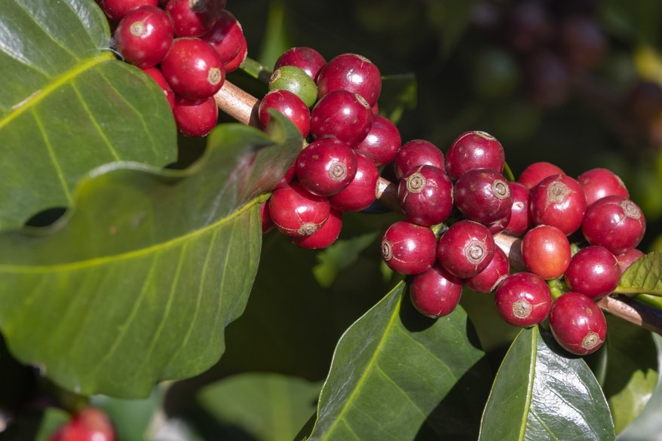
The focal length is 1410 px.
How wide should I open the fingers to get around the dark purple coffee cherry near (577,323)? Use centimeters.
Answer:
1.3
Please work out how wide the coffee plant leaf near (130,268) is. Use centimeters.
Answer:
4.5
Please tell me the depth of the coffee plant leaf near (130,268) as seen from the camera. Use centimeters.
Answer:
28.7
